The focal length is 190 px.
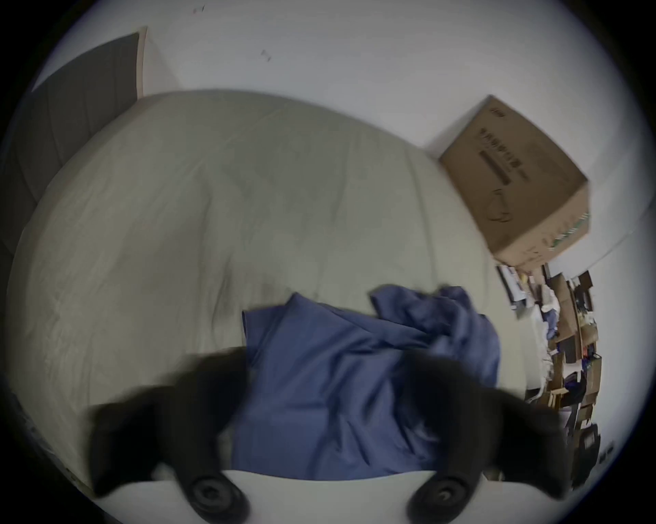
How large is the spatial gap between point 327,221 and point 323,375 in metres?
0.231

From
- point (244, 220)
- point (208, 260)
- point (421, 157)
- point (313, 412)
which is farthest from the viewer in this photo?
point (421, 157)

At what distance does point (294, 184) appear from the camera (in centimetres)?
33.4

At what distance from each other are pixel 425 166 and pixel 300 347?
0.805m

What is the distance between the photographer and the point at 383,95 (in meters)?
0.582

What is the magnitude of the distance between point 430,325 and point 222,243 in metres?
0.321

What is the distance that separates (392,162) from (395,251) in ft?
1.223

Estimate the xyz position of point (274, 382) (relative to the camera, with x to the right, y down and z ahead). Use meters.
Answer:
(-0.057, 0.127, 0.175)

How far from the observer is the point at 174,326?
165 millimetres

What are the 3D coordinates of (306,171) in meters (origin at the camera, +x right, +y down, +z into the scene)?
(-0.044, -0.186, 0.366)

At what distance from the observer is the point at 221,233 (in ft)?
0.787

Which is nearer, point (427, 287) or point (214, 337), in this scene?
point (214, 337)

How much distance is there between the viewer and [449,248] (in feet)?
1.386

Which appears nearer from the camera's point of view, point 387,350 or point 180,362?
point 180,362

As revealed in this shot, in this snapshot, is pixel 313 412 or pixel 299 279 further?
pixel 299 279

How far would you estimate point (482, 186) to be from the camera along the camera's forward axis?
0.596m

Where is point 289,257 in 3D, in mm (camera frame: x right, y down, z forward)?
(-53, -7, 259)

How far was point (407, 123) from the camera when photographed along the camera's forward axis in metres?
0.687

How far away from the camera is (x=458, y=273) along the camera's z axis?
1.279 feet

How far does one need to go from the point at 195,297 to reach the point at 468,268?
567 mm

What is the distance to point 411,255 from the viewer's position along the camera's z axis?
35.2 centimetres

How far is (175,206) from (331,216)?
26.0cm

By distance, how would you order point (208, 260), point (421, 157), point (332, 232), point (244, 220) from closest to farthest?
1. point (208, 260)
2. point (244, 220)
3. point (332, 232)
4. point (421, 157)
